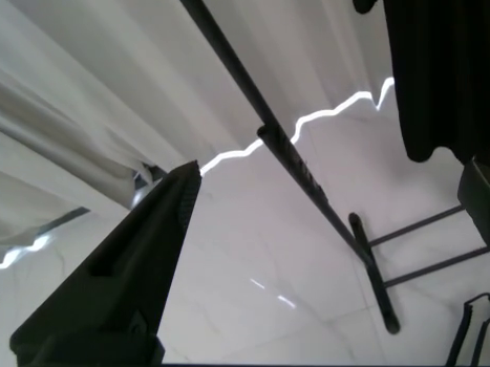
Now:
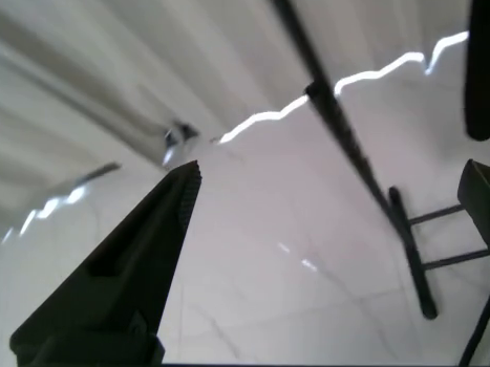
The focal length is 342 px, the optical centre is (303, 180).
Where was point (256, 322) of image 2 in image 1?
[230, 355]
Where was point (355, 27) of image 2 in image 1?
[309, 71]
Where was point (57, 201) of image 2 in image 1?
[18, 251]
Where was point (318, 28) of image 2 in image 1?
[275, 73]
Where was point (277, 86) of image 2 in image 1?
[241, 126]
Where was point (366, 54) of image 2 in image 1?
[321, 93]
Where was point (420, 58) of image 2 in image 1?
[369, 96]
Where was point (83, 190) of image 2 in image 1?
[48, 237]
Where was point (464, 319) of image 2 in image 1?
[424, 330]
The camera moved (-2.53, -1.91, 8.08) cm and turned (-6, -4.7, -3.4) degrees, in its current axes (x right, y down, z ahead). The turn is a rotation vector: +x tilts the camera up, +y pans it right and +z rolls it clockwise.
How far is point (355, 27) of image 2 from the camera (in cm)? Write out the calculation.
Match in image 1: (309, 71)
Lens distortion: small
Without the rotation = (309, 71) rotated by (6, 4.7, 3.4) degrees = (346, 31)
Parallax in x = 346 − 355 = -9 px, too small to triangulate
Depth ≈ 121.2 cm
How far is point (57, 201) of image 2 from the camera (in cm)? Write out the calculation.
Match in image 1: (18, 251)
Lens distortion: small
Without the rotation = (18, 251) rotated by (6, 4.7, 3.4) degrees = (63, 196)
Parallax in x = 63 − 57 = 6 px, too small to triangulate
Depth ≈ 184.2 cm
